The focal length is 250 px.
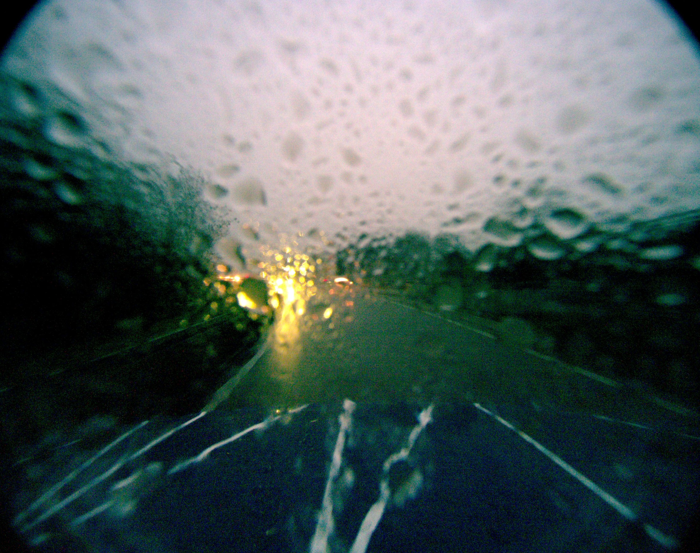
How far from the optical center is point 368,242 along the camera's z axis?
77297 mm

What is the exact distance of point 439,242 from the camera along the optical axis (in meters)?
56.5

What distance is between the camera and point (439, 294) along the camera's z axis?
10996mm

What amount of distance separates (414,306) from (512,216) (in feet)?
118

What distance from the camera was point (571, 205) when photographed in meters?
33.0

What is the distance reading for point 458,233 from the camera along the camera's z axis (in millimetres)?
56921

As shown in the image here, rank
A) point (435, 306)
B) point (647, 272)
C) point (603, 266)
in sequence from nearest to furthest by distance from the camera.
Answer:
point (435, 306) → point (647, 272) → point (603, 266)

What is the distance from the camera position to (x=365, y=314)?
8945mm

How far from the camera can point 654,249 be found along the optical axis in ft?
95.9

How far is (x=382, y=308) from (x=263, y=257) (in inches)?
204

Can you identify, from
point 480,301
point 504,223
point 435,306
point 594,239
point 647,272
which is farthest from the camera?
point 504,223

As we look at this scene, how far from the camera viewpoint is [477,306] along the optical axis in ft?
28.5

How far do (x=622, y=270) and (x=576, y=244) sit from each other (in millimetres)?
9675

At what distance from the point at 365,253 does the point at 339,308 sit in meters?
63.9

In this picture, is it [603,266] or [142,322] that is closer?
[142,322]

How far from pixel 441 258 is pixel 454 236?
6.38 meters

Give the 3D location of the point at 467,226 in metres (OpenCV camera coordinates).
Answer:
(1.21, -0.55, 2.55)

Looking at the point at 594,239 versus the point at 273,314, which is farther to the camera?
the point at 594,239

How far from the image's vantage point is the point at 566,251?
122 ft

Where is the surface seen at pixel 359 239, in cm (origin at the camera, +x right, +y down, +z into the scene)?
(236, -1238, 7686)

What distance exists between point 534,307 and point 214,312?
1054cm

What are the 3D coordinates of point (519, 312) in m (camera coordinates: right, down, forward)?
(5.12, 0.99, 7.48)
